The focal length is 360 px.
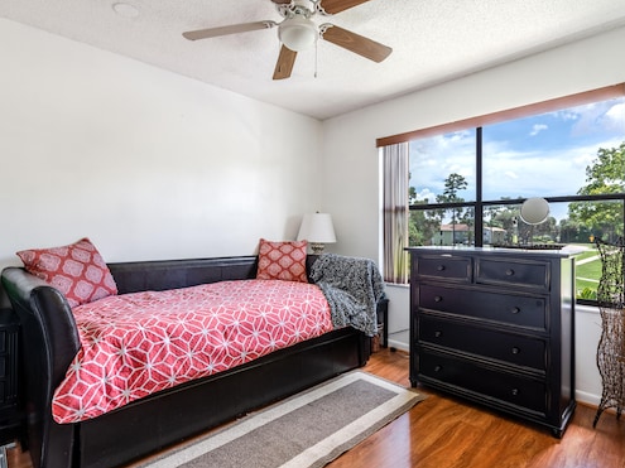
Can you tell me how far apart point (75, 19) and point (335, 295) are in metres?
2.59

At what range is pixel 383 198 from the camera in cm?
381

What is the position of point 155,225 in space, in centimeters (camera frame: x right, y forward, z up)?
(-132, 299, 7)

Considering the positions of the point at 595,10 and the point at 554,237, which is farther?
the point at 554,237

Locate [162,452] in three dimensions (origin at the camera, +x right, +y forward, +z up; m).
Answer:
(-0.78, 1.82, -1.13)

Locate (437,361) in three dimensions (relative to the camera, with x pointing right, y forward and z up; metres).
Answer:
(0.87, 2.51, -0.89)

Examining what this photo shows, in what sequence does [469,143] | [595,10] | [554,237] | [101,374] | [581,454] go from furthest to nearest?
1. [469,143]
2. [554,237]
3. [595,10]
4. [581,454]
5. [101,374]

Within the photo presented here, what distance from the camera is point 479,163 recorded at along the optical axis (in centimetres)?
316

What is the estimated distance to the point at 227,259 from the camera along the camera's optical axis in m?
3.38

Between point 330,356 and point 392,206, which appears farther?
point 392,206

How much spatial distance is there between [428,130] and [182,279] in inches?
101

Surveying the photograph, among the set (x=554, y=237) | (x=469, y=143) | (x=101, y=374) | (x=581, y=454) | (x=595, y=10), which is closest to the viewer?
(x=101, y=374)

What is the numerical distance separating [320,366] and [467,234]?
176cm

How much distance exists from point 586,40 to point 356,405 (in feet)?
9.57

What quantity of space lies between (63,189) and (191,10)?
1501 millimetres

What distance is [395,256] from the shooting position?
146 inches

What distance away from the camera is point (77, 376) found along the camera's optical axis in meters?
1.46

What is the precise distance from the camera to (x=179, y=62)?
2876 mm

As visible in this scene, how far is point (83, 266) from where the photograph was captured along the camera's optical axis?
7.74ft

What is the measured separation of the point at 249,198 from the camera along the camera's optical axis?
3672 millimetres

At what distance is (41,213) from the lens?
240 centimetres

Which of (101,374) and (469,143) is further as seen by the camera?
(469,143)

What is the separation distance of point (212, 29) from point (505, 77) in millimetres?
2274
